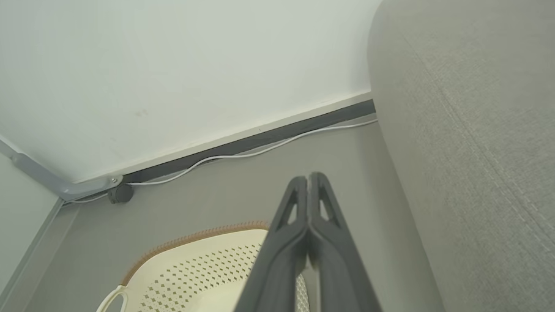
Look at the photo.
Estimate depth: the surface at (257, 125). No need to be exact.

83 centimetres

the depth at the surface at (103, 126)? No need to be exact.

84 centimetres

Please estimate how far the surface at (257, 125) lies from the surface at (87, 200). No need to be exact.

62 centimetres

